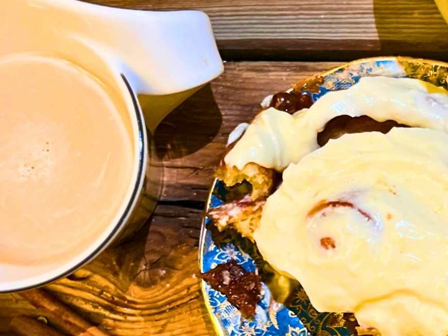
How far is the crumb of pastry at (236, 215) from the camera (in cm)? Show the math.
Opposite edges: (207, 212), (257, 227)
True span ~ 1.8 cm
Apparent span = sqrt((257 - 207)**2 + (227 - 212)**2) = 52 px
Focal length ~ 1090 px
Depth = focal length * true span / apparent span = 1090 * 1.8 / 52 = 37.7 cm
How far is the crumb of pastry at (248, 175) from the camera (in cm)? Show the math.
Opposite edges: (217, 169), (274, 187)
True span ~ 2.1 cm
Apparent span = sqrt((274 - 217)**2 + (187 - 169)**2) = 60 px
Depth = focal length * true span / apparent span = 1090 * 2.1 / 60 = 38.1 cm
